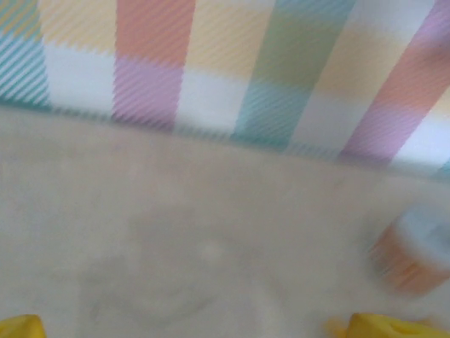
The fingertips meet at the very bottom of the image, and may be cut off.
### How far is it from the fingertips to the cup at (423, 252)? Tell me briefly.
I'd put it at 30.5 cm.

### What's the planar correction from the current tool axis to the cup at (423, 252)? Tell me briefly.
Shift 21.5 cm right and 10.2 cm down.

